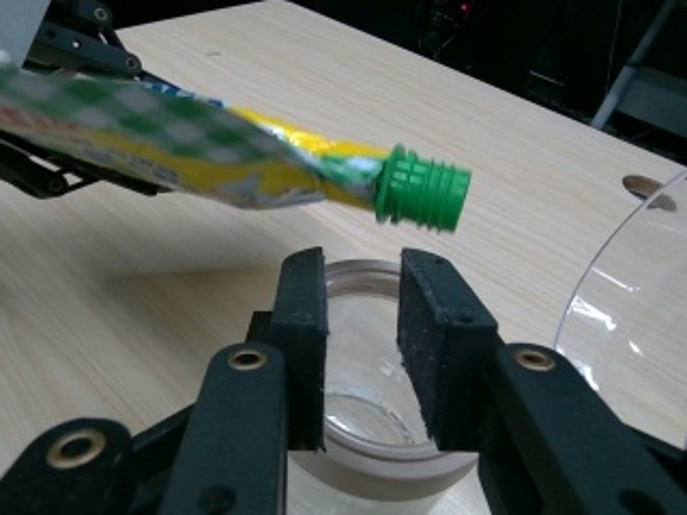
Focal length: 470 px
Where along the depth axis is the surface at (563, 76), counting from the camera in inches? ~72.9 inches
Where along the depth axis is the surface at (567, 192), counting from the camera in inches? ~16.3 inches
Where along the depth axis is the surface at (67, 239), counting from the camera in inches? ~11.1 inches
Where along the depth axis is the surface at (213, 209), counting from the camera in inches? ~12.7 inches
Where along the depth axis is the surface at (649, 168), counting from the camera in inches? ~18.4 inches
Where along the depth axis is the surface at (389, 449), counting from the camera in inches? ~4.9 inches
